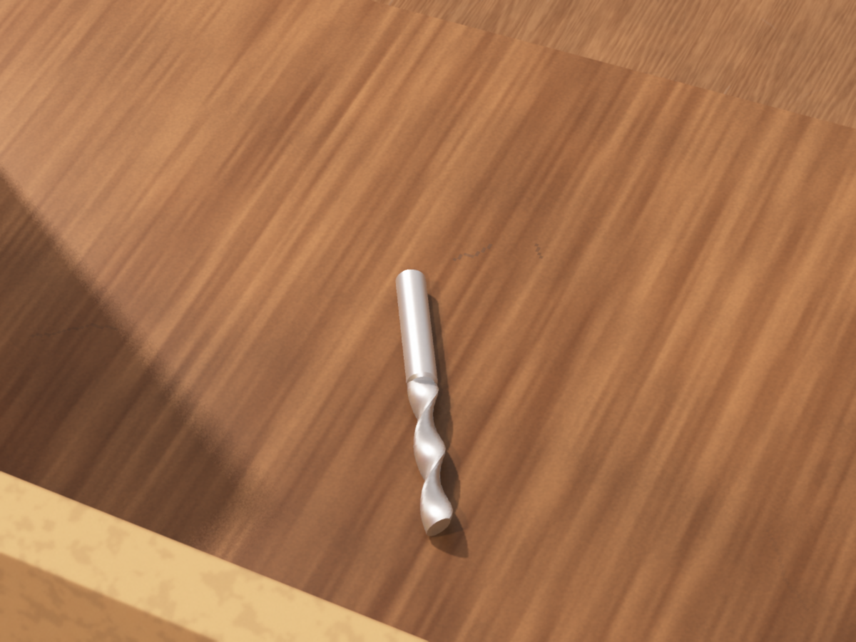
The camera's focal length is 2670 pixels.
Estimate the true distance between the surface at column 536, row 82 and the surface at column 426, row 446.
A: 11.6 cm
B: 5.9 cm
A
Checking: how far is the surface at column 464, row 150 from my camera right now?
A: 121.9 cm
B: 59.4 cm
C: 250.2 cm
B
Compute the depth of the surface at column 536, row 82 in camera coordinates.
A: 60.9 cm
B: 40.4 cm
A
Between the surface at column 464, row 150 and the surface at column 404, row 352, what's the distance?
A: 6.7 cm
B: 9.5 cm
A
